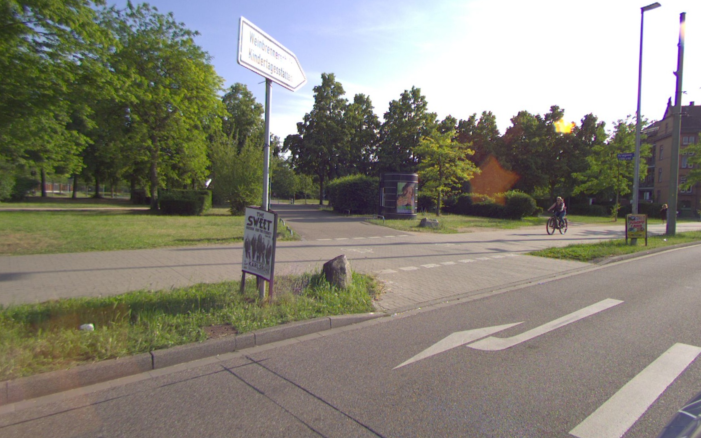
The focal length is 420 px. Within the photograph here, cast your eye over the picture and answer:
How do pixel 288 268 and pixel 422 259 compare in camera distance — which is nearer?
pixel 288 268

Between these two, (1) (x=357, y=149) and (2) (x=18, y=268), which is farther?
(1) (x=357, y=149)

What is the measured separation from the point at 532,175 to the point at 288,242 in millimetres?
44120

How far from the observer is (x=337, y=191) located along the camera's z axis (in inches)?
1182

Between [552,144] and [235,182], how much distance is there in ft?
142

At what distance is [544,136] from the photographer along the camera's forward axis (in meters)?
48.6

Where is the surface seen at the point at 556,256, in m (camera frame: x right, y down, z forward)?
(5.66, 0.98, 11.46)

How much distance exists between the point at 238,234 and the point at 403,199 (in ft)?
42.2

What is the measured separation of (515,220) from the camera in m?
26.7

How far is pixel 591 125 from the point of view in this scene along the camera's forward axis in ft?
170

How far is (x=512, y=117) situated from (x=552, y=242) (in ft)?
136

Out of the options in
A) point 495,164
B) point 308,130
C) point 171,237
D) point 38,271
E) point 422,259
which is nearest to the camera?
point 38,271

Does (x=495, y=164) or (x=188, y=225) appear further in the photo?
(x=495, y=164)

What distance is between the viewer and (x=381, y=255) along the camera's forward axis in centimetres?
1001

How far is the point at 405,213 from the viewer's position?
23.8 metres

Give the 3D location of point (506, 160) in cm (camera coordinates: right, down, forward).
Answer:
(1772, -641, 4688)

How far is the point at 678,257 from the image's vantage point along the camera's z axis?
1230cm

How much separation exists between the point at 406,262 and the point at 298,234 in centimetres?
479

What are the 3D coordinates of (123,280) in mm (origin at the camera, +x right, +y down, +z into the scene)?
(-3410, 885, 6353)

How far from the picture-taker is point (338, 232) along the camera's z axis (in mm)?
14797

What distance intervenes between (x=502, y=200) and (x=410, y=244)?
24.6 meters

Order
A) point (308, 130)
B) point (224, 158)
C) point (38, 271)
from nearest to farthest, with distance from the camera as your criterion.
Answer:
1. point (38, 271)
2. point (224, 158)
3. point (308, 130)

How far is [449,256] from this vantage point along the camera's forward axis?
1041cm
